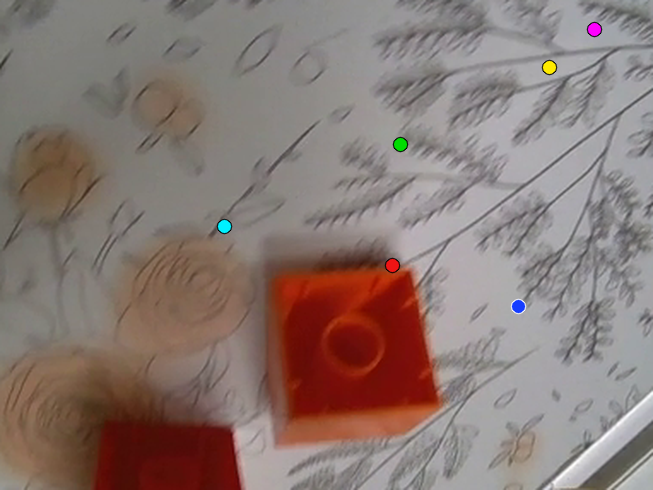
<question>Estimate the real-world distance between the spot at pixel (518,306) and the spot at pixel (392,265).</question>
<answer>4 cm</answer>
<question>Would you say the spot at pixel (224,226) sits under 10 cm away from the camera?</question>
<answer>no</answer>
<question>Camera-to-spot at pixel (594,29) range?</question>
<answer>15 cm</answer>
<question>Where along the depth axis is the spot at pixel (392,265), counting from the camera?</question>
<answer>16 cm</answer>
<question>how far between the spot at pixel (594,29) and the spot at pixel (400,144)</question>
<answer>5 cm</answer>
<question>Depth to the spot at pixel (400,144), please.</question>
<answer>15 cm</answer>
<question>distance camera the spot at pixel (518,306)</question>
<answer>17 cm</answer>
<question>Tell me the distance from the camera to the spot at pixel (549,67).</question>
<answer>15 cm</answer>
